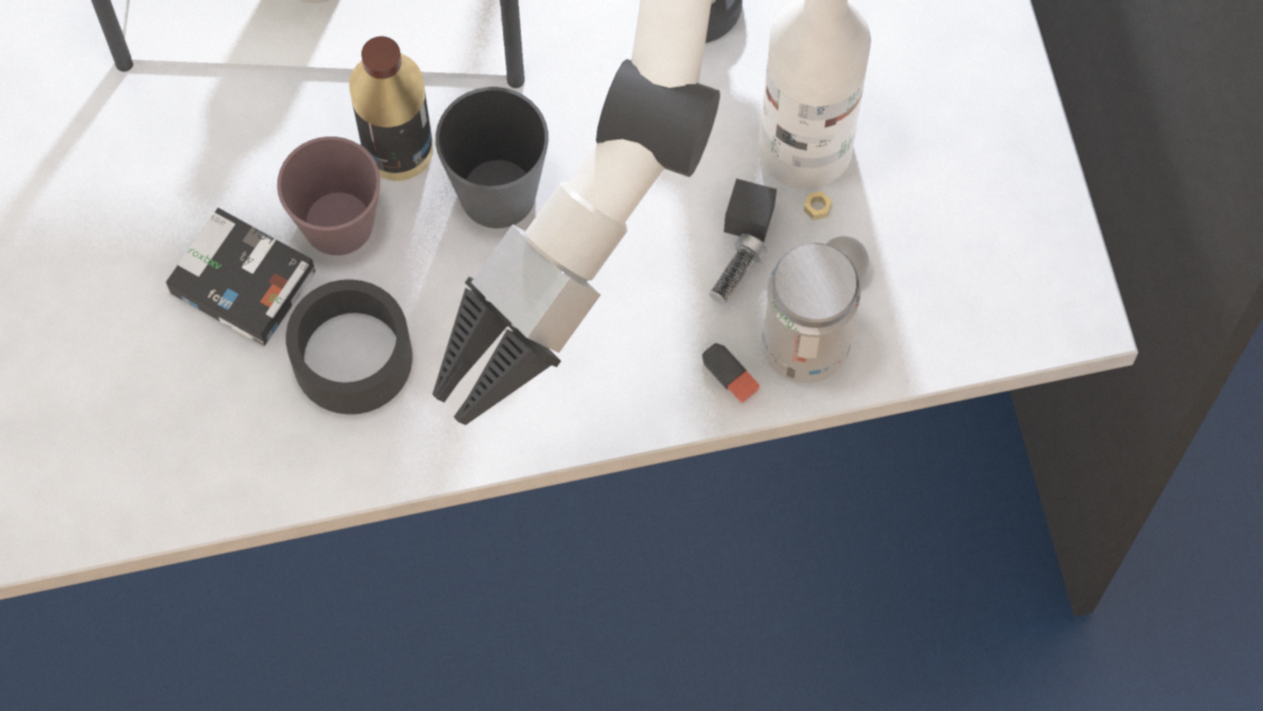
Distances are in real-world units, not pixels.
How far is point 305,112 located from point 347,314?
7.14 inches

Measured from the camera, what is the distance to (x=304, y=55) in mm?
2250

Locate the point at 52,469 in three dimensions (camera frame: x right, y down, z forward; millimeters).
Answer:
(-447, 88, 2131)

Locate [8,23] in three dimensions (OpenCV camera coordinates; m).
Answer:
(-0.512, -0.273, 2.270)

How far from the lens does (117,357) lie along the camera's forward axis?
85.21 inches

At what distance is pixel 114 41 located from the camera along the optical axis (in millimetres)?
2204

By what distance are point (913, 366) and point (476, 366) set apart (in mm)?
342

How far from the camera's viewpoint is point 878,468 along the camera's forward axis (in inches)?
116.56

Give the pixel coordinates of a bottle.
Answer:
(391, 109)

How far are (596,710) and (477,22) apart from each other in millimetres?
886

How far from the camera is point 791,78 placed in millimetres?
2050

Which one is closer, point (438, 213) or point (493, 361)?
point (493, 361)

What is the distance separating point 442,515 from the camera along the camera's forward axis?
9.650ft

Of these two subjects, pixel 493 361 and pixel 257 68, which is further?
pixel 257 68

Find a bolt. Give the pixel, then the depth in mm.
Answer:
(738, 266), 2173 mm

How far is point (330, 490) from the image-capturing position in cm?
212.5

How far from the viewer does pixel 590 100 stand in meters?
2.245

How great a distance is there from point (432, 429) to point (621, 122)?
1.417ft

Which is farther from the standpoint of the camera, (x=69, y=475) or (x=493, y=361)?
(x=69, y=475)
